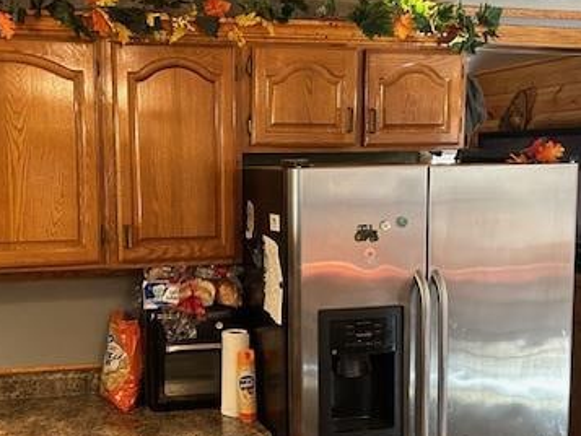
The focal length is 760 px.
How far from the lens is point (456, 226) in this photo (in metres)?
2.35

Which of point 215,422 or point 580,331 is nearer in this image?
point 215,422

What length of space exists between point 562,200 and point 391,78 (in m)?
0.69

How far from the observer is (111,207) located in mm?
2409

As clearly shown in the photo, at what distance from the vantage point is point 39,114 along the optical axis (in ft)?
7.62

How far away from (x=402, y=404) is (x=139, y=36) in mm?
1410

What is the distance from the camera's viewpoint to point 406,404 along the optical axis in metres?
2.33

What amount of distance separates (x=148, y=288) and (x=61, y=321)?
405mm

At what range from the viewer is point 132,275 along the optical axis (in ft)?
9.01

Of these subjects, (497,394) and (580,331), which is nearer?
(497,394)

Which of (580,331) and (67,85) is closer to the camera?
(67,85)

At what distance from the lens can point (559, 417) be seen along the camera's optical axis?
2505 mm

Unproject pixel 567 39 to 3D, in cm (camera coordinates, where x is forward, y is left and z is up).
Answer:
(330, -114, 74)

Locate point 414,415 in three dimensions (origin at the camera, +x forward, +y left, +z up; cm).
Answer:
(232, -37, -60)

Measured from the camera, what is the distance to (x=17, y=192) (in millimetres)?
2309

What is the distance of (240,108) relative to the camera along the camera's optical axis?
2.53 meters

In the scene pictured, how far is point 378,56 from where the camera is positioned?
2657 mm

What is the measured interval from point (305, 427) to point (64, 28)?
1420 mm

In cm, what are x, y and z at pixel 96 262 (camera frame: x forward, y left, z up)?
(241, 63, -14)

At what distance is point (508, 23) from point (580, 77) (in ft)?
5.03

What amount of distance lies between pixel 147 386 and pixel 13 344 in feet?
1.74
